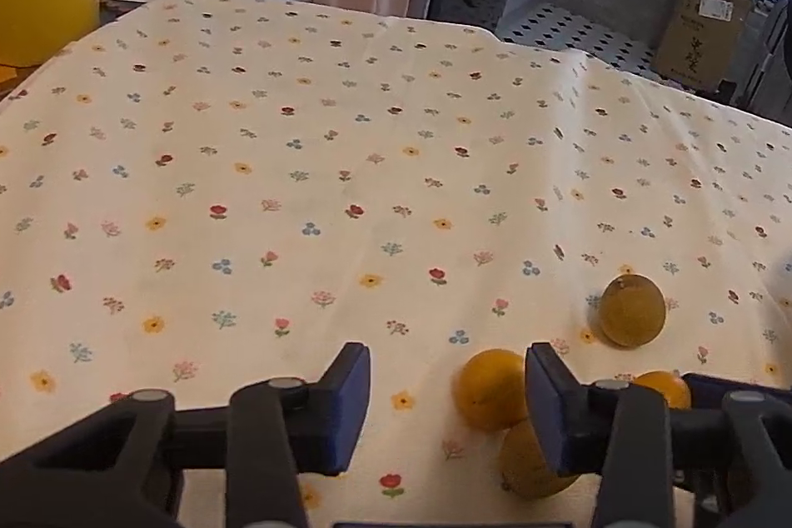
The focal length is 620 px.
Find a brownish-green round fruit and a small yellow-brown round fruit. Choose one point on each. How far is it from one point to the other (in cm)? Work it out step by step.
Brownish-green round fruit: at (524, 467), depth ≈ 16.2 cm
Small yellow-brown round fruit: at (630, 313), depth ≈ 21.8 cm
Difference across the image ≈ 5.6 cm
Depth difference = 21.8 − 16.2 = 5.6 cm
Distance = √(difference across the image² + depth difference²) = √(5.6² + 5.6²) = 7.9 cm
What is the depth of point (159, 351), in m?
0.177
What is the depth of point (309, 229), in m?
0.236
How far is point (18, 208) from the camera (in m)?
0.190
